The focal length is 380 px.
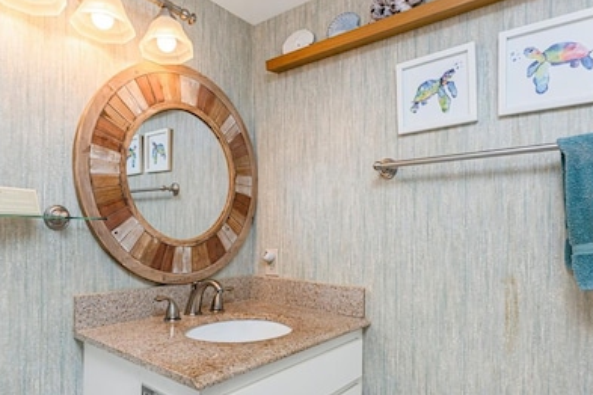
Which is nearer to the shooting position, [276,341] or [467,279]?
[276,341]

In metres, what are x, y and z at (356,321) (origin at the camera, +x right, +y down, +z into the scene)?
(0.22, 0.47, 1.41)

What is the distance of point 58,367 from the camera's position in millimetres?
1063

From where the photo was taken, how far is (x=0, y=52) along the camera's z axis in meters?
1.05

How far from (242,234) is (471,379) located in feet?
3.40

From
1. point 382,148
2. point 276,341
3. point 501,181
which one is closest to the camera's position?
point 276,341

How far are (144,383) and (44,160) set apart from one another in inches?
29.2

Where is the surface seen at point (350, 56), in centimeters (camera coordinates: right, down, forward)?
(20, -55, 162)

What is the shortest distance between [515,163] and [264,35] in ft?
4.08

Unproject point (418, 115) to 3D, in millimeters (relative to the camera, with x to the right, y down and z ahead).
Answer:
(418, -279, 1442)

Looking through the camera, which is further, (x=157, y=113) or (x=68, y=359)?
(x=157, y=113)

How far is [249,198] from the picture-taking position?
1781 millimetres

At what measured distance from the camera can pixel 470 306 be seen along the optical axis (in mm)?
1283

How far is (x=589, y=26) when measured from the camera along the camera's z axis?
1205mm

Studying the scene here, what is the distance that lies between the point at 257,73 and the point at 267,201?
0.63m

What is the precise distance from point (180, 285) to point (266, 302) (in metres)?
0.45

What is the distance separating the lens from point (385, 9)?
4.91 feet

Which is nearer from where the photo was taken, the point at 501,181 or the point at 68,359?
the point at 68,359

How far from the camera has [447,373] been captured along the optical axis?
129 centimetres

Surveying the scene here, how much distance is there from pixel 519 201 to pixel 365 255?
0.52 m

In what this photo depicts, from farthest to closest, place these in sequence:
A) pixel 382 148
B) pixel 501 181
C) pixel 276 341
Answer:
pixel 382 148, pixel 501 181, pixel 276 341

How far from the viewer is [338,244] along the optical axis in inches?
61.8

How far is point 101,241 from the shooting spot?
1.20 metres
